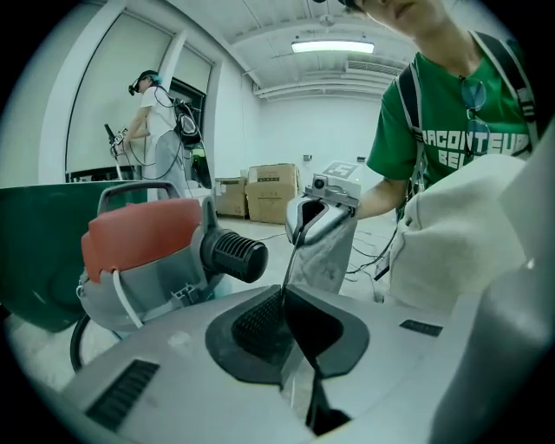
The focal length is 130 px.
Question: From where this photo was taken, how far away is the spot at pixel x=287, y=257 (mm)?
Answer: 834

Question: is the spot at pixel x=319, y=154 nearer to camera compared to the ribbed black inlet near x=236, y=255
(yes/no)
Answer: no

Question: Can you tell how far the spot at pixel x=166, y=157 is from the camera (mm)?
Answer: 681

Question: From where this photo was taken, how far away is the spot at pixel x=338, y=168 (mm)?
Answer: 226

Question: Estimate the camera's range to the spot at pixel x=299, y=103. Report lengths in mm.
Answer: 2276

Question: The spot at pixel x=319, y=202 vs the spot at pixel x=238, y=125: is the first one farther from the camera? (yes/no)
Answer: no

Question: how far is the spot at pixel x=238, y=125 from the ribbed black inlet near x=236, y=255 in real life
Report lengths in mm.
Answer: 2530

